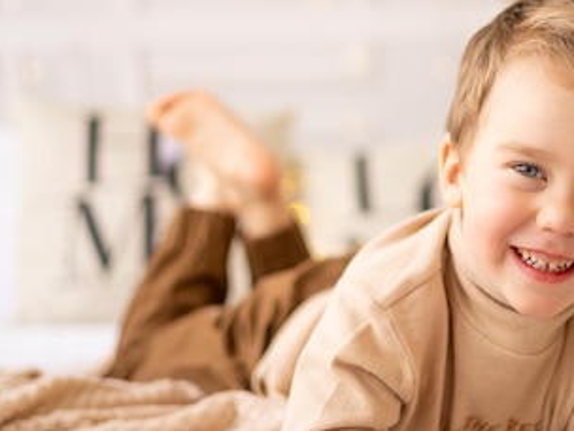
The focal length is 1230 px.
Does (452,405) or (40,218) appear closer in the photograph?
(452,405)

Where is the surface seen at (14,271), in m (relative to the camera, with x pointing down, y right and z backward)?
(0.10, -0.47, -2.16)

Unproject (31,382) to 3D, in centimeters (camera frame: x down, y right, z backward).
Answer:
(16, -24, -119)

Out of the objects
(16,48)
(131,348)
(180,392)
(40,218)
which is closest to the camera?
(180,392)

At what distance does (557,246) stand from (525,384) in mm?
176

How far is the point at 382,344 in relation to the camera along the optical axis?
972 millimetres

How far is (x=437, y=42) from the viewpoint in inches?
108

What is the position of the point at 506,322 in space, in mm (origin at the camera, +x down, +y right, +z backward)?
(87, 179, -994)

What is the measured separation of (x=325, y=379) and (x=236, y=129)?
2.51 ft

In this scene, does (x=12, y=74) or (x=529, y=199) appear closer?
(x=529, y=199)

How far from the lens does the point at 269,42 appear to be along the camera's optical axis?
2.63 meters

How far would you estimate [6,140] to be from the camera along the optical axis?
2.34 meters

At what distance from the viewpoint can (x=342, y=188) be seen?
221cm

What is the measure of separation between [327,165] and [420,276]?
1274 millimetres

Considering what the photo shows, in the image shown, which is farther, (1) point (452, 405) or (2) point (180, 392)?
(2) point (180, 392)

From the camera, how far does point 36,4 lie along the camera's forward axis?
115 inches

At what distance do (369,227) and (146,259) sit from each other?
389 millimetres

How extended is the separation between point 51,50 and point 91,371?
1259mm

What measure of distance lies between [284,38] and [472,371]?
5.55 ft

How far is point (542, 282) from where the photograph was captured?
2.99 feet

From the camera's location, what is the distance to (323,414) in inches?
37.2

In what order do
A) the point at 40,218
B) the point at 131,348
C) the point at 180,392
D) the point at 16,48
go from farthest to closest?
the point at 16,48 > the point at 40,218 > the point at 131,348 > the point at 180,392

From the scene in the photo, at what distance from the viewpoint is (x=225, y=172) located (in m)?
1.67
